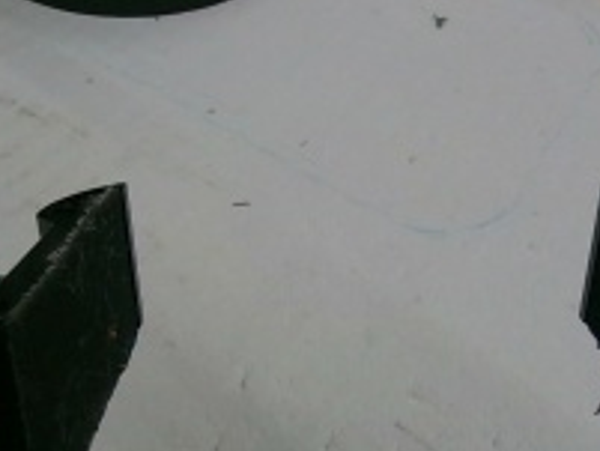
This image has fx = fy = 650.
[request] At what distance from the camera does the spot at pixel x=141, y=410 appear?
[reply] 16.6 cm
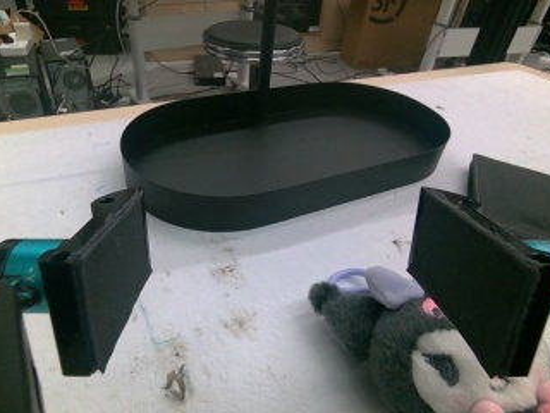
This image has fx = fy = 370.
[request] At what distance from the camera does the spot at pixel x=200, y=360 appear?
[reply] 18.0 cm
